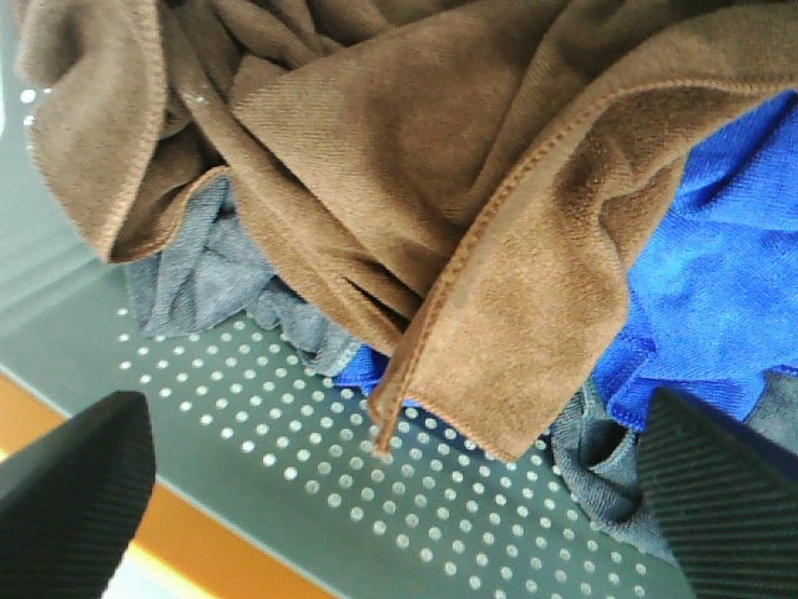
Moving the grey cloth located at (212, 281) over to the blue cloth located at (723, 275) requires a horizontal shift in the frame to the right.
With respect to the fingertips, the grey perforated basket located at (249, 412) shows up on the left side of the frame.
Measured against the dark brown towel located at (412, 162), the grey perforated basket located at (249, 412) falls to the left in the image.
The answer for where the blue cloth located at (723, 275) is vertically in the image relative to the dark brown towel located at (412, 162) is down.
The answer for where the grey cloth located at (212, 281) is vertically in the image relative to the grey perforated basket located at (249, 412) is up.
